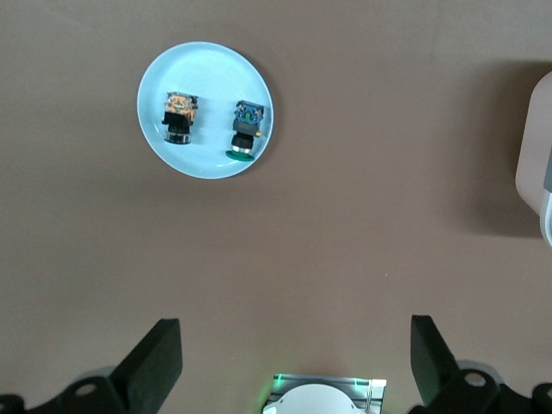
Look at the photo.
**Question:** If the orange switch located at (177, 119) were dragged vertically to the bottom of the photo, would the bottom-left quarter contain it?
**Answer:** Yes

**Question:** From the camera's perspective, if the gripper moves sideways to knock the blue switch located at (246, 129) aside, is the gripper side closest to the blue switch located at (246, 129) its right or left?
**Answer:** Left

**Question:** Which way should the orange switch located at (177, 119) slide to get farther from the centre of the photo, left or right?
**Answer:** Left

